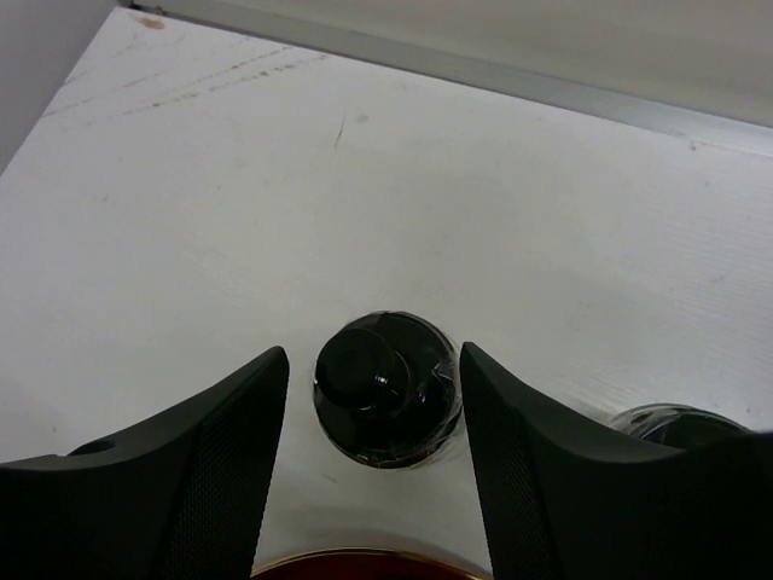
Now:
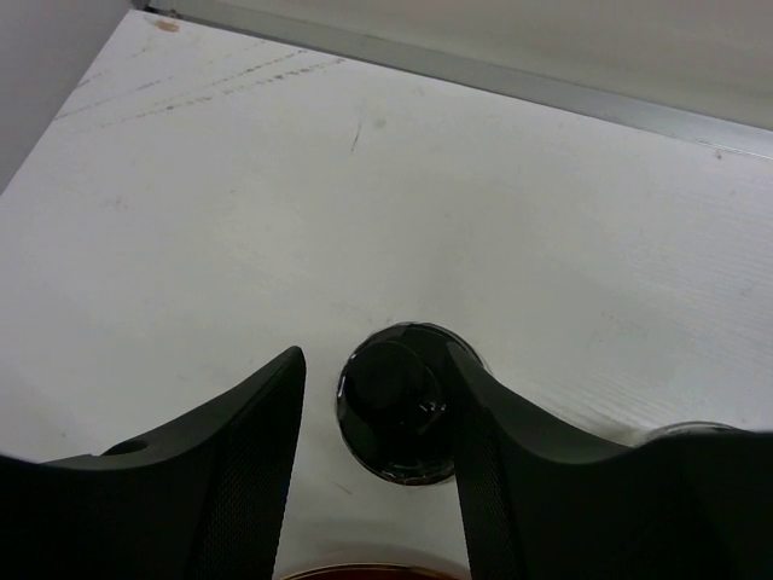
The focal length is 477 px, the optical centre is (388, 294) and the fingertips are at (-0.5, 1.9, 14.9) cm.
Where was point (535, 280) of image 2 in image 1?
[513, 272]
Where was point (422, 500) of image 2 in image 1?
[403, 485]
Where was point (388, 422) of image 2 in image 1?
[359, 406]
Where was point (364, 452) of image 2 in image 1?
[341, 437]
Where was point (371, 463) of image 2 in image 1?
[347, 447]
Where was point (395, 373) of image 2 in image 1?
[364, 359]
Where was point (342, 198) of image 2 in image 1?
[325, 194]
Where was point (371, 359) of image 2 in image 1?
[341, 345]
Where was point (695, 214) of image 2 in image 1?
[669, 205]
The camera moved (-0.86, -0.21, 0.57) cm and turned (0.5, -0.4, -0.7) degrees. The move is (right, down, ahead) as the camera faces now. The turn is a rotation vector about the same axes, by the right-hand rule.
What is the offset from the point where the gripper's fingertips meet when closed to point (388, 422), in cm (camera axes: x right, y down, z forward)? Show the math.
In image 1: (359, 406)
Lens distortion: small
Corrected for the turn = (359, 406) rotated by (-0.5, 0.4, 0.7) degrees = (361, 410)
Shift in x = 361 - 388 = -27 px
Pixels from centre = 361 - 388 = -27 px
Depth = (focal length × move right - pixels from centre × move ahead) / shift = (477 × (-0.86) - (-27) × 0.57) / (-27) = (-410.22 - (-15.39)) / (-27) = -394.83 / (-27) = 14.6 cm
Right of the camera = (x - centre x) × depth / focal length = (388 - 388) × 14.6 / 477 = 0.0 cm
Down from the camera = (y - centre y) × depth / focal length = (422 - 294) × 14.6 / 477 = 3.9 cm
Offset = (right, down, depth) - fingertips = (0.0, 3.9, 14.6) - (-0.5, 1.9, 14.9) = (0.5, 2.0, -0.3) cm
If I closed now, would that point be between the fingertips? maybe
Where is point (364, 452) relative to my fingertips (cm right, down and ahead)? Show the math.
In image 1: (341, 437)
Lens distortion: small
Corrected for the turn = (341, 437) rotated by (-0.5, 0.4, 0.7) degrees = (342, 441)
Shift in x = 342 - 364 = -22 px
Pixels from centre = 342 - 388 = -46 px
Depth = (focal length × move right - pixels from centre × move ahead) / shift = (477 × (-0.86) - (-46) × 0.57) / (-22) = (-410.22 - (-26.22)) / (-22) = -384 / (-22) = 17.5 cm
Right of the camera = (x - centre x) × depth / focal length = (364 - 388) × 17.5 / 477 = -0.9 cm
Down from the camera = (y - centre y) × depth / focal length = (452 - 294) × 17.5 / 477 = 5.8 cm
Offset = (right, down, depth) - fingertips = (-0.9, 5.8, 17.5) - (-0.5, 1.9, 14.9) = (-0.4, 3.9, 2.6) cm
If I closed now, would that point be between the fingertips? no
